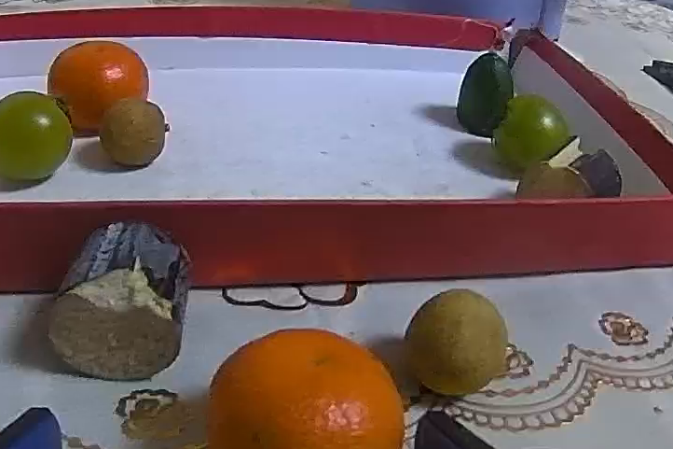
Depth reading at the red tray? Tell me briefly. I'd estimate 29.4 cm.
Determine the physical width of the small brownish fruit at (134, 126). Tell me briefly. About 2.5 cm across.
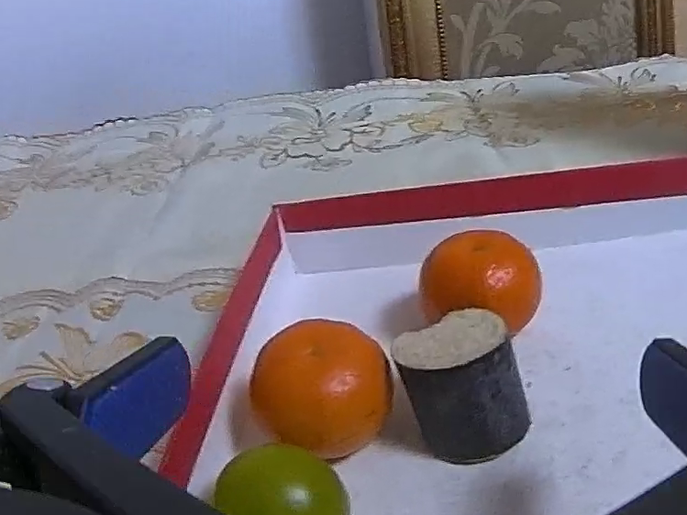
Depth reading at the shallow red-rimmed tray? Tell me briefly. I'd estimate 29.0 cm.
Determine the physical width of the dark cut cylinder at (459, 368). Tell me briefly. About 3.2 cm across.
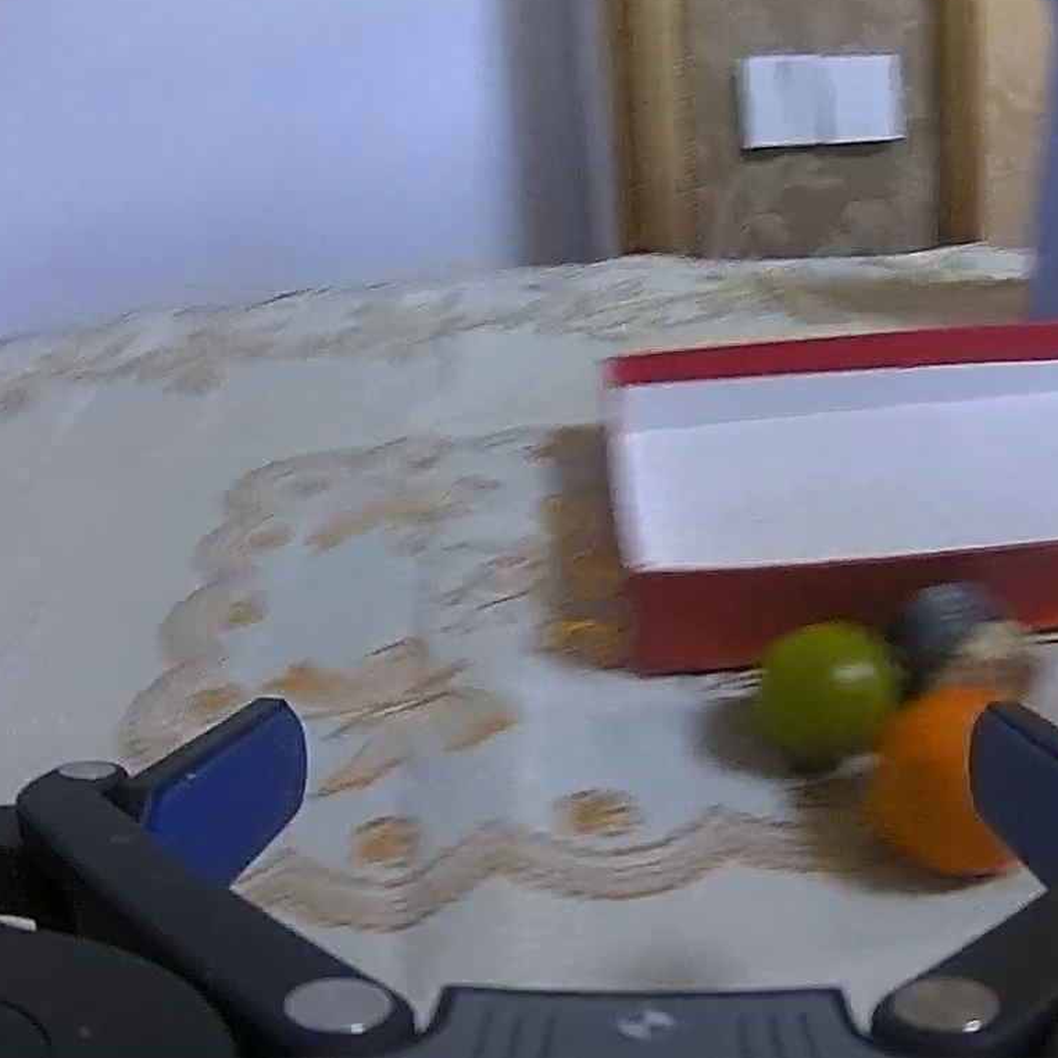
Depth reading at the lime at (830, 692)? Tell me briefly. I'd estimate 24.6 cm.
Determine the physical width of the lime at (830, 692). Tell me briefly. About 3.8 cm across.
